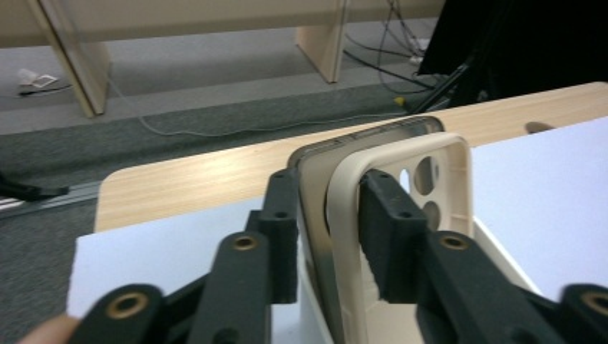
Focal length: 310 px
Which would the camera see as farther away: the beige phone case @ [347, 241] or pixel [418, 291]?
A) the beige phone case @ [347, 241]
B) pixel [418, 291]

A

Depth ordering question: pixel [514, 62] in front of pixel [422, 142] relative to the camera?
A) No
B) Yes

A

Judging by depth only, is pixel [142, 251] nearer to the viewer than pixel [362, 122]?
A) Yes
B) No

A

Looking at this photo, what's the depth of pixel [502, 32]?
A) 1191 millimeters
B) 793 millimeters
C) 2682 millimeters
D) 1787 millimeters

A

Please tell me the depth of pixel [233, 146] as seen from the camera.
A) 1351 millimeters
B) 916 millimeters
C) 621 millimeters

A

